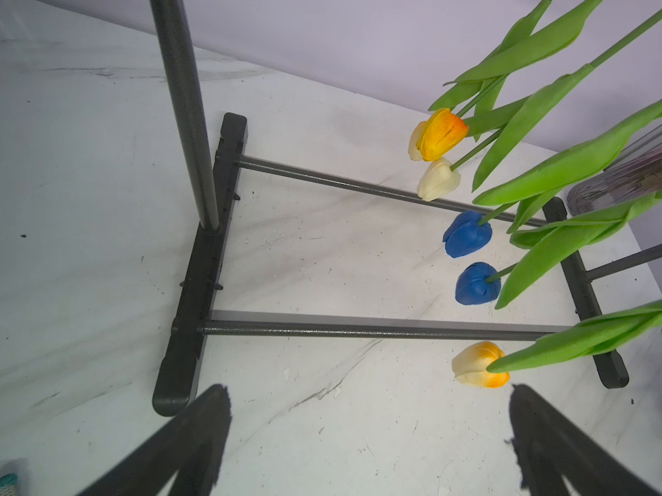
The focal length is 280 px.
The blue tulip at <472, 292> lies roughly 17.9 cm from the fingertips.
Pointing the fingers straight at the orange tulip at <439, 133> calls for a shift of 5.7 cm to the right and 5.6 cm up.
The gripper's remaining advance to be level with the orange tulip at <439, 133> is 19.0 cm.
